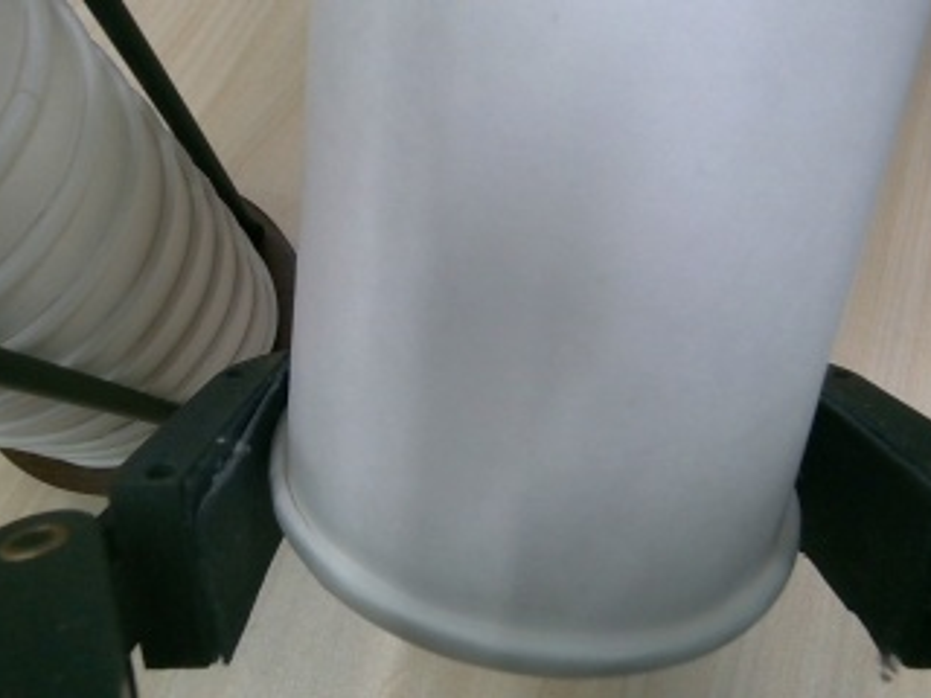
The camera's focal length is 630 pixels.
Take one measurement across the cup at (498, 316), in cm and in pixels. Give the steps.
Physical size ~ 5.7 cm
Edges: (298, 299), (831, 345)
Size in pixels = sqrt((831 - 298)**2 + (345 - 299)**2) = 535 px
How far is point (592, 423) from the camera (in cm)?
5.9
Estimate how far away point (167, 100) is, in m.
0.148
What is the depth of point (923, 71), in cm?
25.3
